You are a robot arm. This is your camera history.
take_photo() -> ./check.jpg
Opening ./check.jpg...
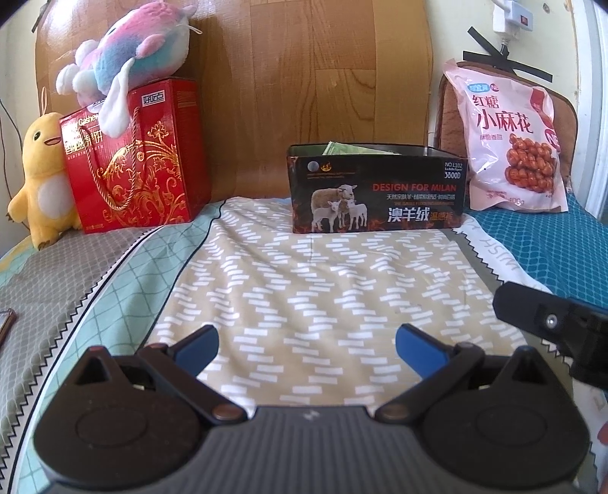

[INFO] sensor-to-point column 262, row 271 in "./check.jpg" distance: 23.4 cm
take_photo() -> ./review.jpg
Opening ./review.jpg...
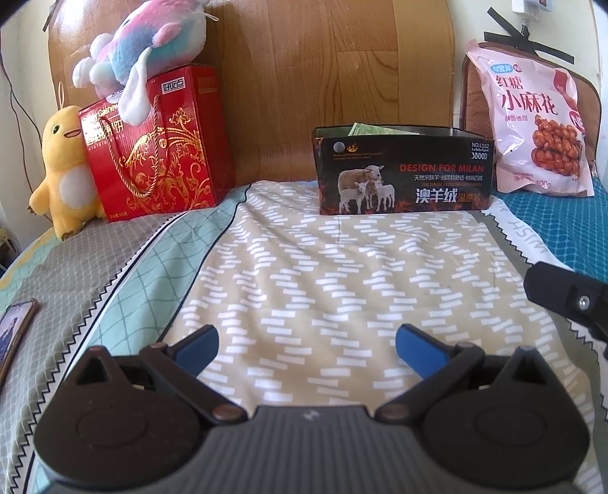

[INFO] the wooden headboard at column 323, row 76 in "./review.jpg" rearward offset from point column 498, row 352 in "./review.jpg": 21.4 cm
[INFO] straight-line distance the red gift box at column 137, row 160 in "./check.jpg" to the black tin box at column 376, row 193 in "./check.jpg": 30.4 cm
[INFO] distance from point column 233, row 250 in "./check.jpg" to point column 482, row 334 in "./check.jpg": 22.1 cm
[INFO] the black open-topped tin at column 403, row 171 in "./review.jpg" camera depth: 26.6 cm
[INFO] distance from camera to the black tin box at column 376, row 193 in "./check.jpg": 28.3 cm
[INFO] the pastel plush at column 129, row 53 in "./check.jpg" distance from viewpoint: 20.4 cm
